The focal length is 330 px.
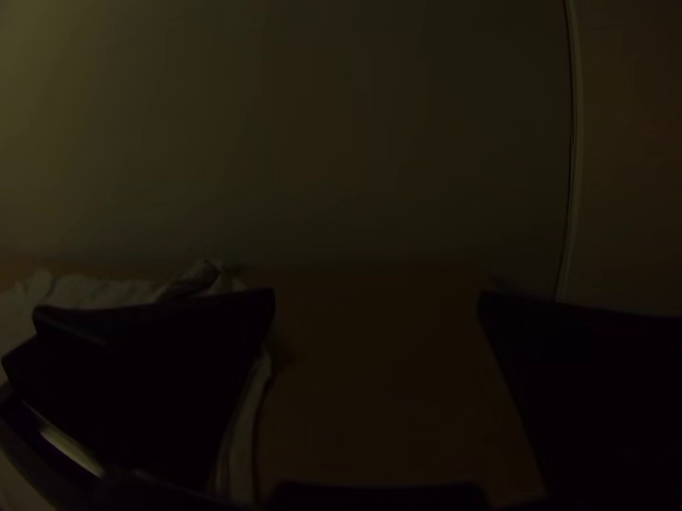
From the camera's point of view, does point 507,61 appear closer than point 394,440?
No

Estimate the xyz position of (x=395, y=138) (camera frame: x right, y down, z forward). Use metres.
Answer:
(0.095, -0.207, 0.544)

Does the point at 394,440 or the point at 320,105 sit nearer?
the point at 394,440

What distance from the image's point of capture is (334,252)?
1.973 feet

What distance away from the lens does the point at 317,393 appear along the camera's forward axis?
27.9 cm

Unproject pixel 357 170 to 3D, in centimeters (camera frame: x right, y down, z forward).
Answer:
(2.8, -14.9, 56.0)

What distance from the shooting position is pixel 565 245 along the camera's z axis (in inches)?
24.75

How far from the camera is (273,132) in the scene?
0.538 m

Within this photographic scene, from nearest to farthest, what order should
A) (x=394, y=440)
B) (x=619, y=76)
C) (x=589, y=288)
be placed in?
(x=394, y=440) → (x=619, y=76) → (x=589, y=288)

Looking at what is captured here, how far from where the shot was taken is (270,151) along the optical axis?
548 millimetres

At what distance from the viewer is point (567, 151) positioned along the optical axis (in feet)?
1.812

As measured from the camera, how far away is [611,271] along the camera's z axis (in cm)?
58.2

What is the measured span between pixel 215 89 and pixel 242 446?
559mm

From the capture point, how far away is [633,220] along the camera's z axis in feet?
1.705

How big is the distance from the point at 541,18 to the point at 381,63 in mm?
395

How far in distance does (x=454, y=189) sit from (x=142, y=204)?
24.41 inches

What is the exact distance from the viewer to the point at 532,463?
0.561 feet

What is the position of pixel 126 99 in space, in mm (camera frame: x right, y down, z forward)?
(-457, -298, 508)

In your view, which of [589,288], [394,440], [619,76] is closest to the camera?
[394,440]

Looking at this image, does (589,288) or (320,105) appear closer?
(320,105)

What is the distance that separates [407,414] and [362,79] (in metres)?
0.516

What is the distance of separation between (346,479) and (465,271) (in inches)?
16.95

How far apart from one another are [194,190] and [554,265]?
0.783m
